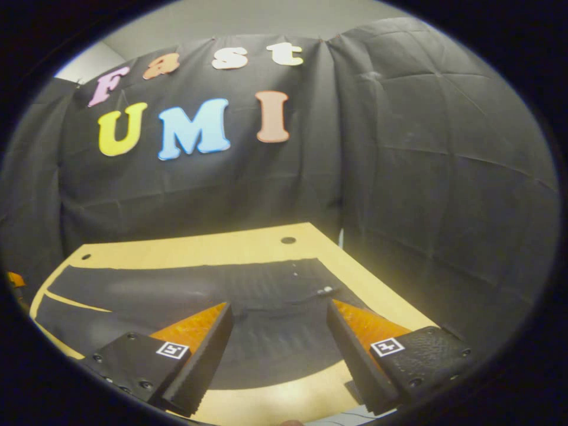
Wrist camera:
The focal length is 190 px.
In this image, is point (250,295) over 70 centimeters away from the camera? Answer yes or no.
no
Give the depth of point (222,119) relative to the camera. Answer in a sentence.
From the lens, point (222,119) is about 75.8 centimeters away.
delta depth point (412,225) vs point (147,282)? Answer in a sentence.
Behind point (147,282), at a greater camera distance, sits point (412,225), by 23.2 centimeters.
